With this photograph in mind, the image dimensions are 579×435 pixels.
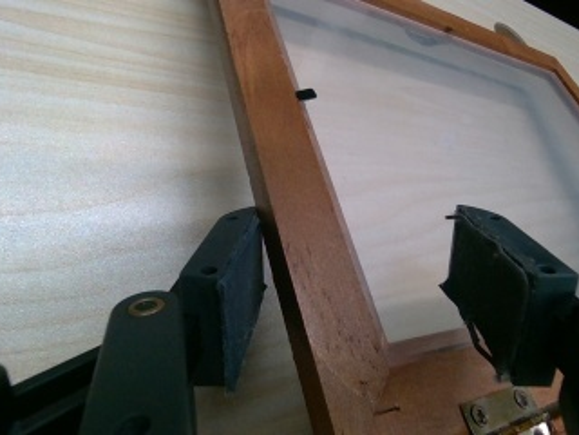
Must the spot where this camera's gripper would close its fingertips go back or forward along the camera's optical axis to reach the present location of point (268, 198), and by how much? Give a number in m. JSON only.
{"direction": "back", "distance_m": 0.021}

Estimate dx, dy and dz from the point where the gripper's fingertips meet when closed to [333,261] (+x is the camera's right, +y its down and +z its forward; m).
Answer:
(-0.010, 0.002, -0.024)

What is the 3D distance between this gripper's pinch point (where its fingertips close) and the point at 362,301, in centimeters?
2.9

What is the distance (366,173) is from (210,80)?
2.89 inches

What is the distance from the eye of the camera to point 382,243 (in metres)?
0.157

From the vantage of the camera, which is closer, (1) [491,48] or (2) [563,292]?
(2) [563,292]

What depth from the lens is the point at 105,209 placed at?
4.60 inches

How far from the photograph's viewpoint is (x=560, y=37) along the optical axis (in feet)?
1.275

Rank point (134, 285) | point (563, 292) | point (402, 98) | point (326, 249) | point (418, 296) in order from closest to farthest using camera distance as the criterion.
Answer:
1. point (563, 292)
2. point (326, 249)
3. point (134, 285)
4. point (418, 296)
5. point (402, 98)

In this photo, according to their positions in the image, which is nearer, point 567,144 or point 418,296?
point 418,296

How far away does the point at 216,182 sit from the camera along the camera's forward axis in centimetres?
13.6

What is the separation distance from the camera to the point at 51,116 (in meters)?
0.122

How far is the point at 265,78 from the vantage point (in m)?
0.111

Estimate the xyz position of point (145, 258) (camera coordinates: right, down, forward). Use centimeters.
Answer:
(-4.0, 1.2, 11.5)

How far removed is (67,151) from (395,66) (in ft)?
0.559

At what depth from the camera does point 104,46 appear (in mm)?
140

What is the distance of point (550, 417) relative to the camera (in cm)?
7.9

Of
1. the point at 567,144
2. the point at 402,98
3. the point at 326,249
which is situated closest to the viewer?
the point at 326,249

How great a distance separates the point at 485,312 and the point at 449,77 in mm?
201

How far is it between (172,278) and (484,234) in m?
0.084

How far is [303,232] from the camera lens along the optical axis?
89mm

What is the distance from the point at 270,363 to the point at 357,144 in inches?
4.02

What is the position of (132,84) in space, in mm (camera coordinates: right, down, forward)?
(-53, -45, 139)

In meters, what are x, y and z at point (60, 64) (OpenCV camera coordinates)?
(-0.072, -0.048, 0.130)

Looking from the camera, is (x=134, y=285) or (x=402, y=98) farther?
(x=402, y=98)

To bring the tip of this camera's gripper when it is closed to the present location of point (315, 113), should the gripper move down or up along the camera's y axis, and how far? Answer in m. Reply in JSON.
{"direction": "up", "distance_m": 0.053}

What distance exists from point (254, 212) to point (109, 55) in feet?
0.289
